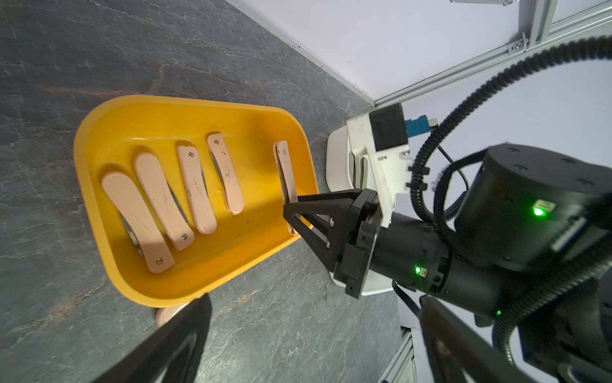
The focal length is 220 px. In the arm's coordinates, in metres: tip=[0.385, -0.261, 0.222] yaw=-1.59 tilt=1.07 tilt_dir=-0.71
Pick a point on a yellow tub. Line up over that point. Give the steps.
Yellow tub: pixel (134, 124)
Where the gripper would land: (171, 281)
Gap right in the image ≈ -0.051 m
Gap up in the image ≈ 0.130 m
Image right, in the arm's axes = (cos(yaw), sin(yaw)) = (cos(-1.59), sin(-1.59)) = (-0.019, -1.000)
Image up, in the arm's axes = (-sin(yaw), cos(yaw)) = (1.000, -0.019)
Move = gap right × image right + gap up × image up = -0.051 × (-0.019, -1.000) + 0.130 × (1.000, -0.019) = (0.131, 0.049) m
Target = tip + move = (0.385, -0.261) + (0.131, 0.049) = (0.516, -0.212) m
Length of the move = √(0.131² + 0.049²) = 0.140 m
Lined up before the move (within 0.02 m)? 0.140 ≥ 0.02, so no
